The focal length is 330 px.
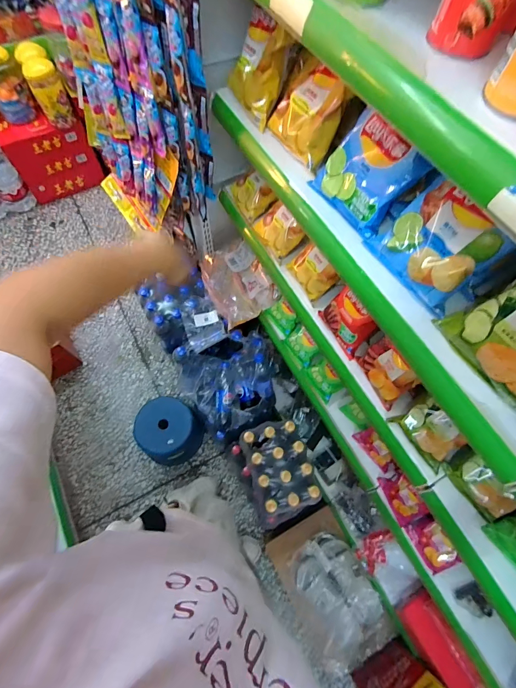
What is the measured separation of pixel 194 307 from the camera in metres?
1.132

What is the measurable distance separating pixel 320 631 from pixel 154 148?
4.804 feet

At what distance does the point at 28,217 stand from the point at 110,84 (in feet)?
5.171

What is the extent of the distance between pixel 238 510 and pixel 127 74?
4.638 feet

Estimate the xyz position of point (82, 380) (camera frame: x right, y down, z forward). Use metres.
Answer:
(-0.800, 0.167, 1.516)

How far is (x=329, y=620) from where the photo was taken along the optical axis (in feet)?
3.471

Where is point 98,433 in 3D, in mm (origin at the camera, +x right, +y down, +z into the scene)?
(-693, 386, 1440)

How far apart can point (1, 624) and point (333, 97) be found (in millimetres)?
706

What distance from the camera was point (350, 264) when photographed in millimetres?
562

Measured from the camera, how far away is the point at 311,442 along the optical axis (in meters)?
1.268

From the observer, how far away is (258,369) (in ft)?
3.743

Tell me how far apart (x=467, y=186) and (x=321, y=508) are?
118.9cm

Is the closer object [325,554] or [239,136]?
[239,136]

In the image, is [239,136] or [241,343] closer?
[239,136]

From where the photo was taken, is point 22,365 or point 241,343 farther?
point 241,343

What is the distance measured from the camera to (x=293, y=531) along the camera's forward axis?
1255 millimetres

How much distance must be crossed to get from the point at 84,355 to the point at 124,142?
3.501 ft

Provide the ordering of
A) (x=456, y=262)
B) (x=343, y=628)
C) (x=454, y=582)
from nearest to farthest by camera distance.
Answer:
(x=456, y=262), (x=454, y=582), (x=343, y=628)

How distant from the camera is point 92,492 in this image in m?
1.344

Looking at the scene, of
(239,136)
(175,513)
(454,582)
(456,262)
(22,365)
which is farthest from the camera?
(454,582)

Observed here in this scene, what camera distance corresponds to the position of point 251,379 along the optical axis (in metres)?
1.170

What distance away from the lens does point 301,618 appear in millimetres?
1186

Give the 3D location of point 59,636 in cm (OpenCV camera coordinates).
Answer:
(-9.3, 13.7, 15.5)
